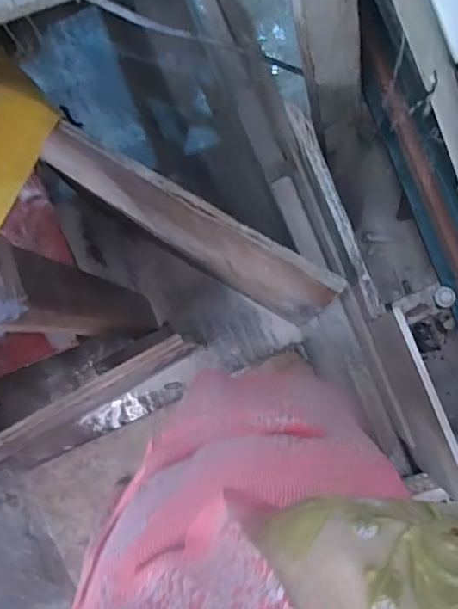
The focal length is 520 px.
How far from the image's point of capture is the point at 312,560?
0.658 feet

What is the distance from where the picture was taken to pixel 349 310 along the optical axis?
1.006 m

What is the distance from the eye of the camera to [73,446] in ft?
4.024

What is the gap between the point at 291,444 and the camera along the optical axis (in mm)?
443

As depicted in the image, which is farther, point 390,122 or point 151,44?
point 151,44

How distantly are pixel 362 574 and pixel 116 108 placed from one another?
4.241 feet

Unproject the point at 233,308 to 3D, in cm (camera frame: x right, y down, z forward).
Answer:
(1.7, 1.2, 123.3)

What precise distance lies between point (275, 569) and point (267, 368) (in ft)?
3.225

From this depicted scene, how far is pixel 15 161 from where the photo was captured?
2.043 feet

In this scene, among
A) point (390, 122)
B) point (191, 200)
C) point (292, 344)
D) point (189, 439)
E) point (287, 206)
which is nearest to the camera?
point (189, 439)

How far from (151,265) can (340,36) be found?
72.0 cm

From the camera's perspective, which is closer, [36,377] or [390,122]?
[390,122]

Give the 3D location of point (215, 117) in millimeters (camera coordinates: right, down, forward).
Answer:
(-24, -446, 1296)

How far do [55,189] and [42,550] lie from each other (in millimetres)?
830

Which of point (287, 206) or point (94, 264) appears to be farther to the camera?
point (94, 264)

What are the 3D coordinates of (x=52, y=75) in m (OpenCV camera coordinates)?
(-0.407, -0.535, 1.326)

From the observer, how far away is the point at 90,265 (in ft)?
4.237

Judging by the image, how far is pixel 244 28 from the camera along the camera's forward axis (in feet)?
3.801

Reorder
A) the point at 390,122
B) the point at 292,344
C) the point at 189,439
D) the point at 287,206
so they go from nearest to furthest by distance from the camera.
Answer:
the point at 189,439 < the point at 390,122 < the point at 287,206 < the point at 292,344

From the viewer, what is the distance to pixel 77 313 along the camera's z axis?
772mm

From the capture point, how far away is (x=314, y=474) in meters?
0.401

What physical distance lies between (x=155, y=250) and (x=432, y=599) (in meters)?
1.122

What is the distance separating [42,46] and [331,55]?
941 millimetres
